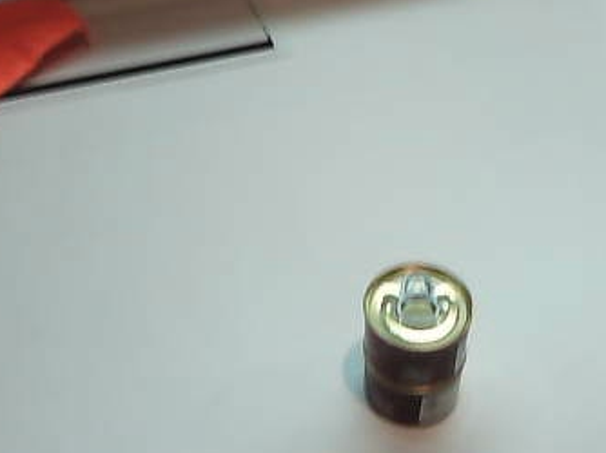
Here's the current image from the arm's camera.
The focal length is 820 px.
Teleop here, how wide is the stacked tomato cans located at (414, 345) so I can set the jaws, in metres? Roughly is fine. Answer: 0.05 m
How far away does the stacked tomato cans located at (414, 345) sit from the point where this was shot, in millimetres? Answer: 390 mm
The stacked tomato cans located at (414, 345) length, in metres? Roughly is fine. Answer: 0.09 m
